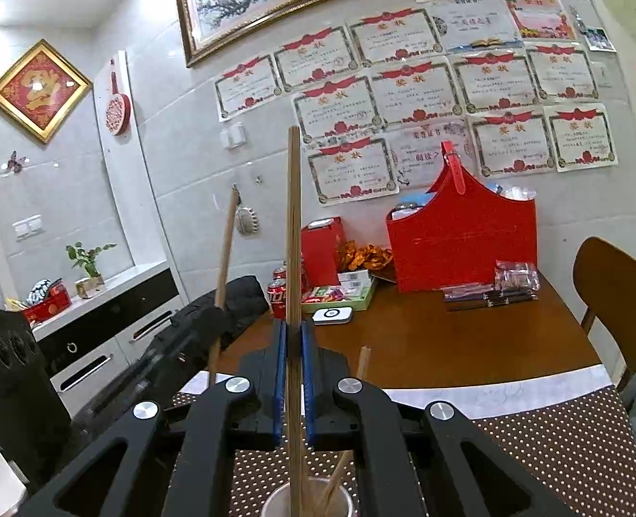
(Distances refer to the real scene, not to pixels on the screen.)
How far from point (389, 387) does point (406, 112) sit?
0.747 meters

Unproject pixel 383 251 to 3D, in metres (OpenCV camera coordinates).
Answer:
(0.201, -0.022, 0.892)

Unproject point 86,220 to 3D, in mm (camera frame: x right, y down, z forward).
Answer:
(-1194, -197, 1184)

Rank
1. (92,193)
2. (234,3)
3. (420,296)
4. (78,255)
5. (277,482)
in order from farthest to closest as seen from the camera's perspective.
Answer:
(92,193)
(78,255)
(234,3)
(420,296)
(277,482)

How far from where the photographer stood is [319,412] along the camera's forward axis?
7.1 cm

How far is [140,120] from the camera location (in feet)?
3.740

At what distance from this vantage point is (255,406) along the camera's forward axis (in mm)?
72

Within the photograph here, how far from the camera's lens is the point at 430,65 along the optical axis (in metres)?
0.706

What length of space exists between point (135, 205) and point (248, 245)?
2.341 ft

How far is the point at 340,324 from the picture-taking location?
0.705m

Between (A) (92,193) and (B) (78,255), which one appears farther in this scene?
(A) (92,193)

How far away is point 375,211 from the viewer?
36.80 inches

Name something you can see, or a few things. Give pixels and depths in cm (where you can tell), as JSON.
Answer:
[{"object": "snack tray", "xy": [340, 291], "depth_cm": 84.3}, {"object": "wooden chair", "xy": [618, 288]}, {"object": "red box", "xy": [323, 248], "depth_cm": 88.8}, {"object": "brown dotted mat", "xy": [547, 458]}, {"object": "red gift basket", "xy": [460, 245], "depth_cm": 67.9}, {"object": "wooden table", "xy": [460, 342], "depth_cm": 51.4}]

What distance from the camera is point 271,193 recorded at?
3.417ft

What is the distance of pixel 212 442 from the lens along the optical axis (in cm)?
5.3

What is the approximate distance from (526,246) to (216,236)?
1.123 meters

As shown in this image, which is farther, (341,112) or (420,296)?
(341,112)

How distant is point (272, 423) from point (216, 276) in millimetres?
1296
